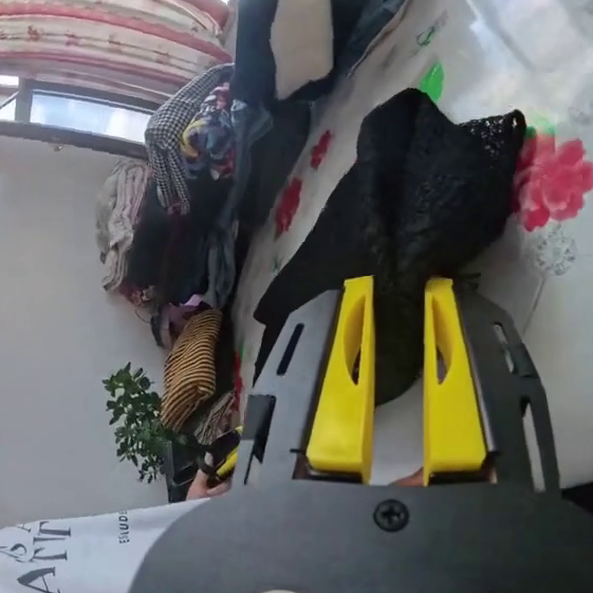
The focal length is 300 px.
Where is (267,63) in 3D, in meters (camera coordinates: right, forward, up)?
(-0.096, 0.555, 0.507)

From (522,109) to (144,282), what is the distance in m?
1.17

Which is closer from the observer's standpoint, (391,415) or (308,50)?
(391,415)

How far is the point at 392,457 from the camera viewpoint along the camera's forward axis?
0.29m

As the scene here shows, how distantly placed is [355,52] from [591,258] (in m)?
0.65

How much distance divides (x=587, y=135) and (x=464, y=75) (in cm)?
19.0

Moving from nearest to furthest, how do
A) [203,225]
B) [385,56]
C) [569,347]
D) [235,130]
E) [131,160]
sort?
[569,347] < [385,56] < [235,130] < [203,225] < [131,160]

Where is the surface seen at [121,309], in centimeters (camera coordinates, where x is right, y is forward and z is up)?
(-111.6, 177.2, -8.4)

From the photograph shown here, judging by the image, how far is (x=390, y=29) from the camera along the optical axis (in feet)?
1.41

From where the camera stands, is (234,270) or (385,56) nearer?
(385,56)

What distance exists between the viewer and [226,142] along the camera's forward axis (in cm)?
69.4

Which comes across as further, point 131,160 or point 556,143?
point 131,160

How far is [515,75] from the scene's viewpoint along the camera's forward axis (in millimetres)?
189

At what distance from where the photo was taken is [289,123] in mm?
713

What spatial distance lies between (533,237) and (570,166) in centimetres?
6.6

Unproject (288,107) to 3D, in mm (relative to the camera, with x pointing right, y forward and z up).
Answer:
(-47, 700, 489)

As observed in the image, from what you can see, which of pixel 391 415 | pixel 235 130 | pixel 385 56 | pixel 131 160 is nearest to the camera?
pixel 391 415

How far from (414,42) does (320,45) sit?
0.729ft

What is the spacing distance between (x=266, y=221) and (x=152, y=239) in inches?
16.00

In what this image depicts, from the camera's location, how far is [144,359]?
1699 millimetres

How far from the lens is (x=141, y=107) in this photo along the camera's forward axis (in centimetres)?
181.3

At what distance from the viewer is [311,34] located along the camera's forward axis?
47.3cm

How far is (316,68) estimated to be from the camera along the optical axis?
0.53 meters
